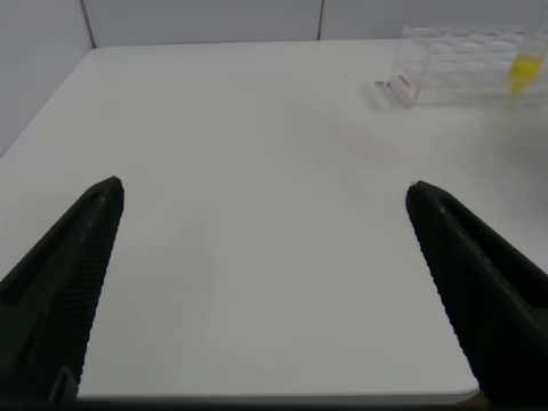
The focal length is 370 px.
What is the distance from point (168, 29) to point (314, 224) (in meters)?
0.47

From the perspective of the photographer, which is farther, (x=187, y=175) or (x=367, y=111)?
(x=367, y=111)

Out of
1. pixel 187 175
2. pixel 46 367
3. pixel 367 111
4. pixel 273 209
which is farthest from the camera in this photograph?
pixel 367 111

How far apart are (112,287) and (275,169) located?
19.0 cm

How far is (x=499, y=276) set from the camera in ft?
0.28

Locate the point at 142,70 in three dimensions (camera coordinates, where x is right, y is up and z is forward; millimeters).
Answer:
(-200, 205, 537)

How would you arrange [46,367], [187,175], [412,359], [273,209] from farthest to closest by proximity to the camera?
1. [187,175]
2. [273,209]
3. [412,359]
4. [46,367]

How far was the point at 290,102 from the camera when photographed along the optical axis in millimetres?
477

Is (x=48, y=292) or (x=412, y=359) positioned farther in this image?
(x=412, y=359)

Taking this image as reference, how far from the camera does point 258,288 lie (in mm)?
267

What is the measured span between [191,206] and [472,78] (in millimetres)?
395

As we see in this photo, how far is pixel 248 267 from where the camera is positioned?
0.917 feet

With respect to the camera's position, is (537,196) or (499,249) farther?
(537,196)

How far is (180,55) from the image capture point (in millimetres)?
582

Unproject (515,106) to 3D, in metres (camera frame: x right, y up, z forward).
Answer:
(0.294, 0.121, 0.487)

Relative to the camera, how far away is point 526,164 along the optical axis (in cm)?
39.7

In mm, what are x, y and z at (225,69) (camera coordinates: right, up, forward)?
(-74, 204, 545)

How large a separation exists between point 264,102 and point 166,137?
14.1 centimetres

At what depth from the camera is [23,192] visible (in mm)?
326

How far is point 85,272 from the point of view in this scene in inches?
3.26

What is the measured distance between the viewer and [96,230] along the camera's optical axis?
0.297 ft

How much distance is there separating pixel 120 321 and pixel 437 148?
0.35 meters

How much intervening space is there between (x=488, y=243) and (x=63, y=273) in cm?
9.7
